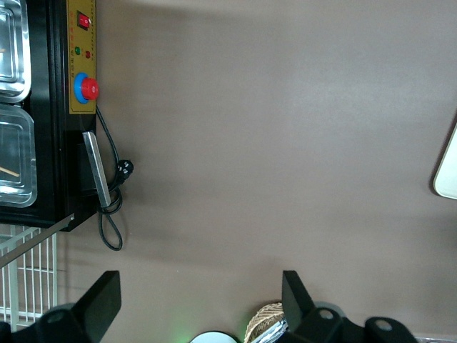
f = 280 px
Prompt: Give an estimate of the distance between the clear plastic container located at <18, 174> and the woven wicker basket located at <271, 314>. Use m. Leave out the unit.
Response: 0.592

